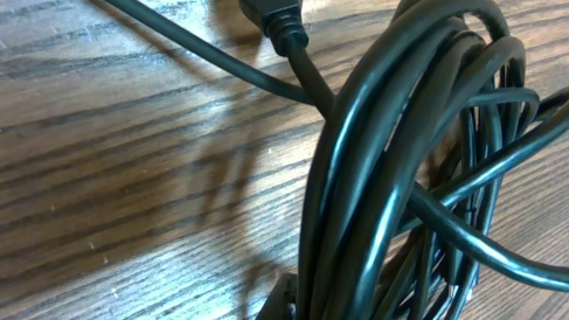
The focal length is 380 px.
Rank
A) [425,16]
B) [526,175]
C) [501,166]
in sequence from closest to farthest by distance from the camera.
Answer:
[425,16], [501,166], [526,175]

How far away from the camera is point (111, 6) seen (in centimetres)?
10.0

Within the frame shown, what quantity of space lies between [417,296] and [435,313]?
0.013 metres

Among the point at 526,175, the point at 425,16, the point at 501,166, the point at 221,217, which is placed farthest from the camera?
the point at 526,175

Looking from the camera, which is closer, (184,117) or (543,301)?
(184,117)

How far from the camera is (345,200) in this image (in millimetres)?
61

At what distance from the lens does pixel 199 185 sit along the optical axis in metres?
0.114

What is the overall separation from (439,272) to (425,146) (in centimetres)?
9.2

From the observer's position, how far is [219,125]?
11.3 cm

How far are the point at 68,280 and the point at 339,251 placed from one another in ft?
0.265

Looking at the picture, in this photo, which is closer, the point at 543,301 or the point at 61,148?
the point at 61,148

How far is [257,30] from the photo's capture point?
0.372 ft

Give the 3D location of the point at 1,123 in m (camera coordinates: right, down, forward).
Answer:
(-0.067, -0.009, 0.095)

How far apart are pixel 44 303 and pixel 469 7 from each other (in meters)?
0.125

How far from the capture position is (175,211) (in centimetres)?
11.2

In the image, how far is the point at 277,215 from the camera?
124mm

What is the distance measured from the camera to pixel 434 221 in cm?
7.5

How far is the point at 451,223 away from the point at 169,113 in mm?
78

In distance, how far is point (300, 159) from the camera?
0.124m

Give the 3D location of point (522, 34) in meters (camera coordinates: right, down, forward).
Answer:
(0.102, -0.054, 0.153)

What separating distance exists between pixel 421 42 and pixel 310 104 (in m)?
0.056

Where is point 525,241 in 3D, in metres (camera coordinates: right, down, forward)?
(0.116, 0.039, 0.173)

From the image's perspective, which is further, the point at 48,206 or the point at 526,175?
the point at 526,175
